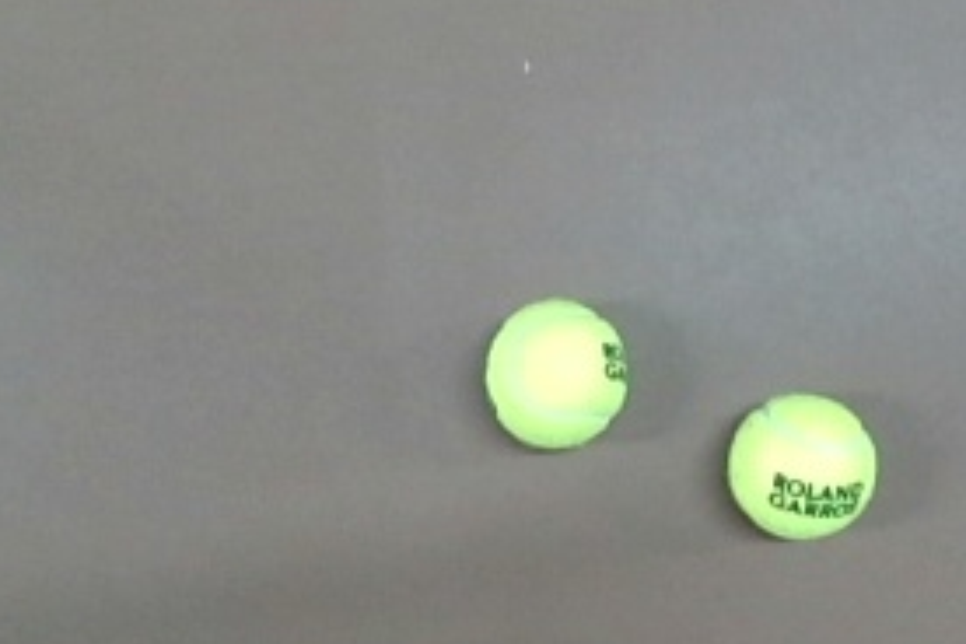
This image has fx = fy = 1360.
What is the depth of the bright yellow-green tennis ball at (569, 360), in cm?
62.4
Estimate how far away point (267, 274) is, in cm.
67.0
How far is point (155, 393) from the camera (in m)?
0.671
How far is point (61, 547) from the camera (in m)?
0.672
